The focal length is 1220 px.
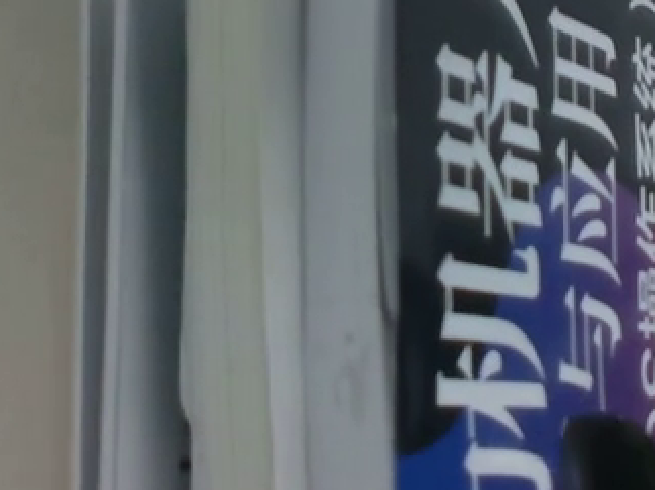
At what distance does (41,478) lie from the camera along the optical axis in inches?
10.52

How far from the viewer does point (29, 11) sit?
0.286 metres

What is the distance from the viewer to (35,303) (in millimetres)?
273

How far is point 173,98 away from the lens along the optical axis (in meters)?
0.217

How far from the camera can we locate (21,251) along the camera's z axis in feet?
0.894

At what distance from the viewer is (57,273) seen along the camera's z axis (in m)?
0.279
